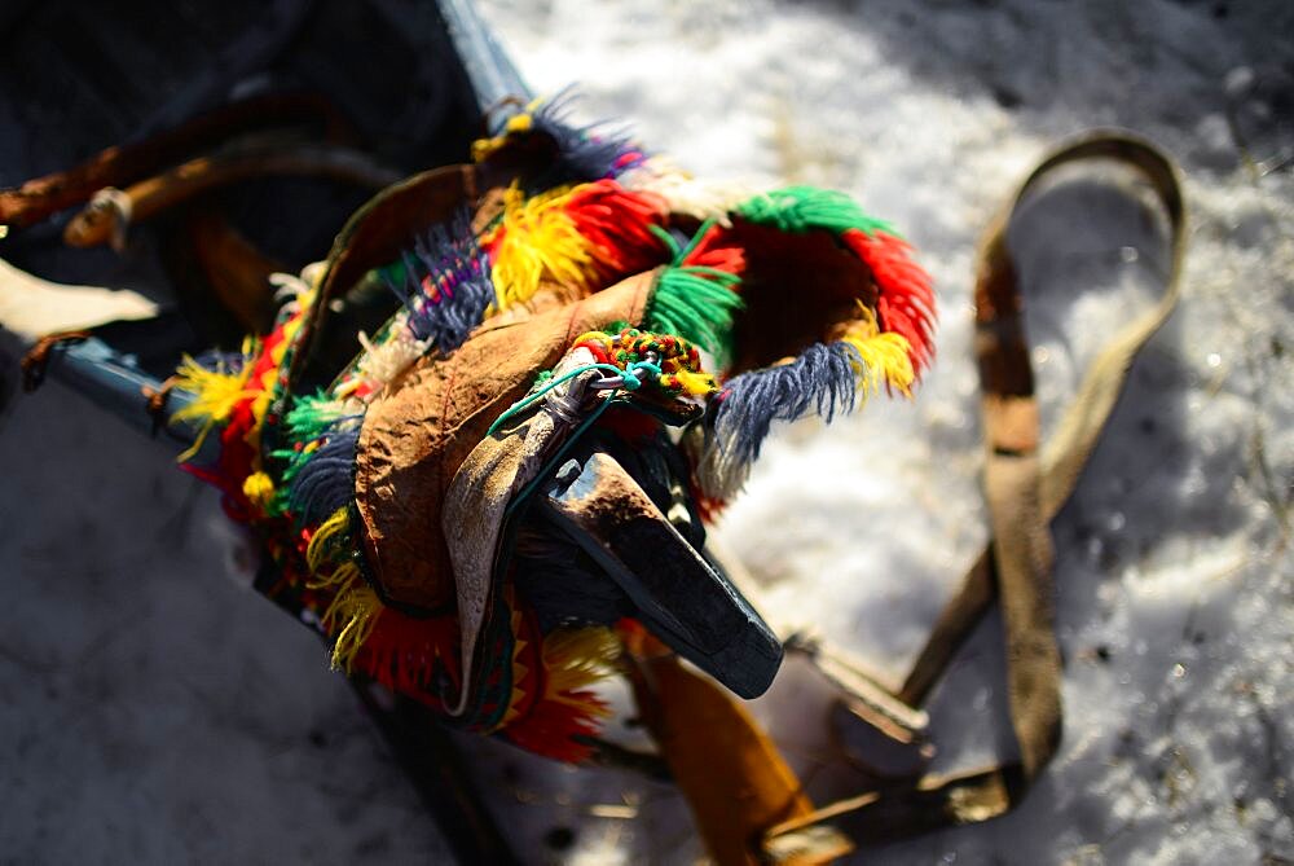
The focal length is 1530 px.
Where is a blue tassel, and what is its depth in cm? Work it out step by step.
Pixel: (786, 396)
Opposite edges: (714, 431), (859, 359)
Size in pixels = √((859 − 714)² + (431 − 359)²) = 162 px
Actual size ≈ 8.0 cm
Distance from the camera = focal length × actual size ÷ size in pixels = 1530 × 8.0 ÷ 162 = 75.6 cm
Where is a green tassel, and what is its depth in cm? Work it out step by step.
Pixel: (810, 211)
Opposite edges: (740, 205), (889, 224)
Size in pixels = √((889 − 740)² + (224 − 205)²) = 150 px
Actual size ≈ 8.0 cm
Distance from the camera = focal length × actual size ÷ size in pixels = 1530 × 8.0 ÷ 150 = 81.6 cm
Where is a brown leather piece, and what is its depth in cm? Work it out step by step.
Pixel: (453, 430)
Opposite edges: (368, 552), (650, 272)
Size in pixels = √((650 − 368)² + (552 − 272)²) = 397 px
Actual size ≈ 19.8 cm
Distance from the camera = focal length × actual size ÷ size in pixels = 1530 × 19.8 ÷ 397 = 76.3 cm
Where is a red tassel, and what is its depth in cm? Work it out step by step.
Pixel: (899, 291)
Opposite edges: (858, 229), (931, 360)
Size in pixels = √((931 − 858)² + (360 − 229)²) = 150 px
Actual size ≈ 7.9 cm
Distance from the camera = focal length × actual size ÷ size in pixels = 1530 × 7.9 ÷ 150 = 80.6 cm
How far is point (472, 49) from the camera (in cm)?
98.5
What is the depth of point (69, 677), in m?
1.047
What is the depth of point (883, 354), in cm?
76.6
